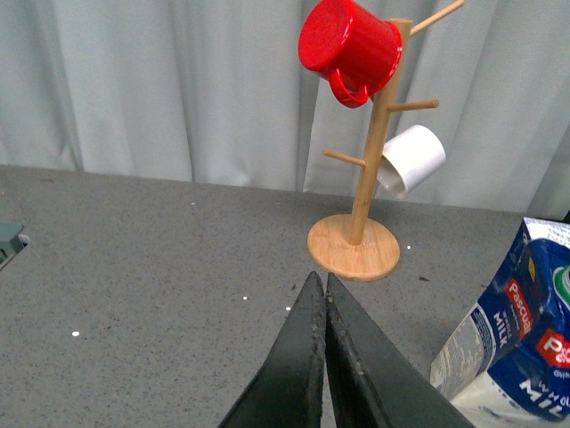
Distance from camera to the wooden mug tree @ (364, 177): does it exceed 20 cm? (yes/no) Yes.
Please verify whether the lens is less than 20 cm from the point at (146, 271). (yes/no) No.
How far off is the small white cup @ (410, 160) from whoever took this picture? 41.5 cm.
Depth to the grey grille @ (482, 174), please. I can't find the grey grille in this picture.
